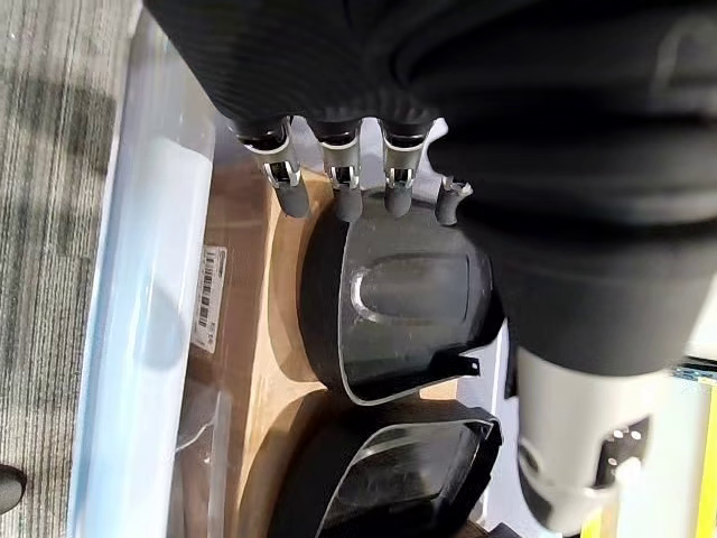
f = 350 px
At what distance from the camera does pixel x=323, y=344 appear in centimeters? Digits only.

21.1

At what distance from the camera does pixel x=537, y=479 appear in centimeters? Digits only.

7.4

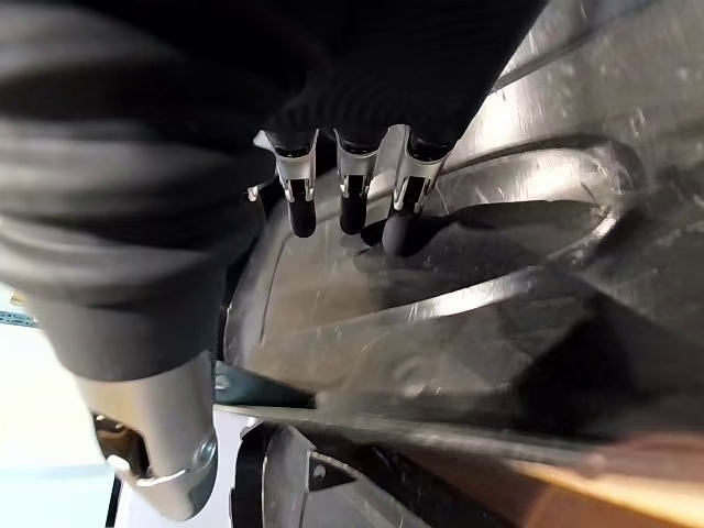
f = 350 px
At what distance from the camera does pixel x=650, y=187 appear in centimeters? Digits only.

11.5

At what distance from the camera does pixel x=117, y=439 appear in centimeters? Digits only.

7.8

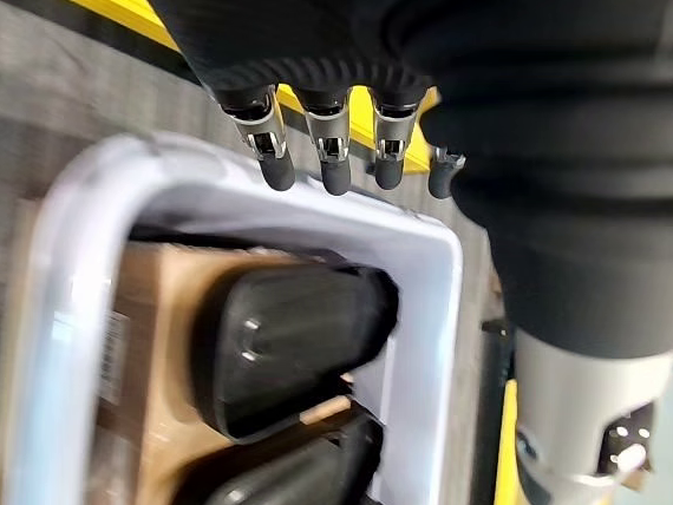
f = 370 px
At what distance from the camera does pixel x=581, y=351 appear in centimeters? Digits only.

5.6

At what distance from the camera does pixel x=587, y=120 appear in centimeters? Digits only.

4.4

